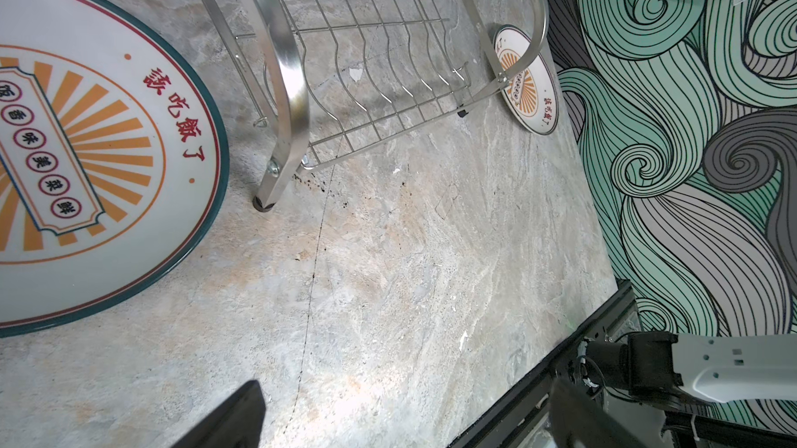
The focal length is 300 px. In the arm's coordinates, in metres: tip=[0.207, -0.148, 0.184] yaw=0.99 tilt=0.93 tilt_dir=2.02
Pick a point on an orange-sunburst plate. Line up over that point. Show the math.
Orange-sunburst plate: pixel (81, 156)
Spot straight below the gripper: (274, 347)
Offset right in the picture ~ -0.131 m
Offset up in the picture ~ 0.114 m
Picture right, in the arm's axes = (cos(yaw), sin(yaw)) = (cos(0.99), sin(0.99)) = (0.549, 0.836)
Picture up, in the arm's axes = (-sin(yaw), cos(yaw)) = (-0.836, 0.549)
Move = offset right * picture right + offset up * picture up = -0.131 * (0.549, 0.836) + 0.114 * (-0.836, 0.549) = (-0.167, -0.047) m
New position = tip + move = (0.207, -0.148) + (-0.167, -0.047) = (0.040, -0.195) m
Length of the move = sqrt((-0.167)**2 + (-0.047)**2) = 0.173 m
Lined up before moving (within 0.02 m)? 0.173 >= 0.02, so no
